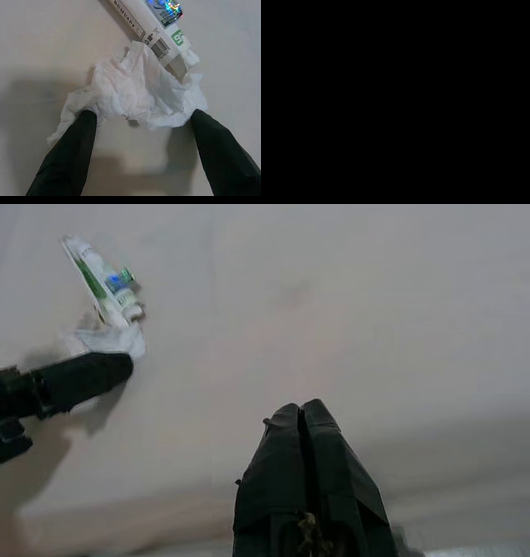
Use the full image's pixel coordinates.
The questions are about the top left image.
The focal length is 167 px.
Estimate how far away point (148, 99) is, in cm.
9.6
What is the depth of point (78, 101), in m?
0.09
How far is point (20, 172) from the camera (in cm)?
7.9
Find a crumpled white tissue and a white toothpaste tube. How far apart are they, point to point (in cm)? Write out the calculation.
Crumpled white tissue: at (135, 93), depth ≈ 9.6 cm
White toothpaste tube: at (138, 24), depth ≈ 9.8 cm
Gap in the image plane ≈ 4.1 cm
Depth gap = 9.8 - 9.6 = 0.2 cm
Straight-line distance = √(gap in the image plane² + depth gap²) = √(4.1² + 0.2²) = 4.1 cm
